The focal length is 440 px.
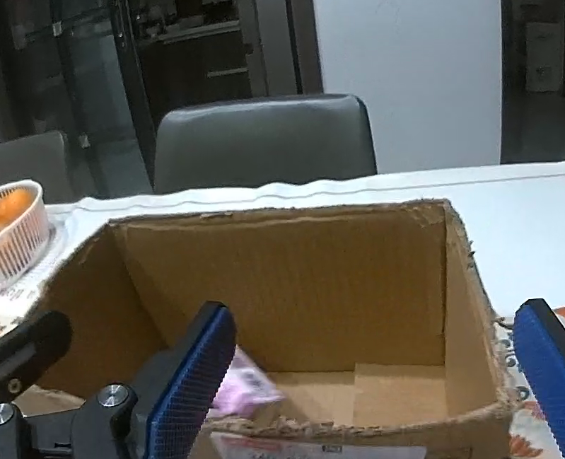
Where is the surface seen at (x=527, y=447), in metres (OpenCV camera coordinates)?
(0.152, 0.151, 0.230)

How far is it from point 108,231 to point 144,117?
1475 mm

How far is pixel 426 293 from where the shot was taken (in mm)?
263

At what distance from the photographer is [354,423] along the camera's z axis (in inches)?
10.87

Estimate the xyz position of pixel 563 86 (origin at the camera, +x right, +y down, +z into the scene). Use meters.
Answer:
(2.163, -1.104, 2.758)

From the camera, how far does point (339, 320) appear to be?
0.947ft

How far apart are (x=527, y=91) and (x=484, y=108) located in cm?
215.2

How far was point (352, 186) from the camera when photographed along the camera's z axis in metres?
0.589

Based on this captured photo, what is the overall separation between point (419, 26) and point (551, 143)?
151.9 centimetres

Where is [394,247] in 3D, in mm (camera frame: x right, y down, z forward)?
(65, 11, 249)

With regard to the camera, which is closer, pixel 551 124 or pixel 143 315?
pixel 143 315

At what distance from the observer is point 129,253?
0.296 m

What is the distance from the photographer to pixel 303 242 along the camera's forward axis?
10.25 inches

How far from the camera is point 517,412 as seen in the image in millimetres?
255

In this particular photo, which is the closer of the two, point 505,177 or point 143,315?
point 143,315

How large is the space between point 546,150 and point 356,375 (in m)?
2.344

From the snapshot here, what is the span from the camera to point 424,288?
261 millimetres

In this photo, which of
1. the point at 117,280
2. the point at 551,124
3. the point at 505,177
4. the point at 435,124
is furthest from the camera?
the point at 551,124

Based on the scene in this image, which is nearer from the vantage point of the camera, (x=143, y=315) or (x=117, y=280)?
(x=117, y=280)

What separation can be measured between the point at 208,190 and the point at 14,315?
34.1cm

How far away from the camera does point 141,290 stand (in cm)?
31.3

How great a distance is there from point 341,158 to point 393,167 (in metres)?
0.880

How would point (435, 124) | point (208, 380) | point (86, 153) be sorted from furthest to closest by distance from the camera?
point (86, 153) → point (435, 124) → point (208, 380)
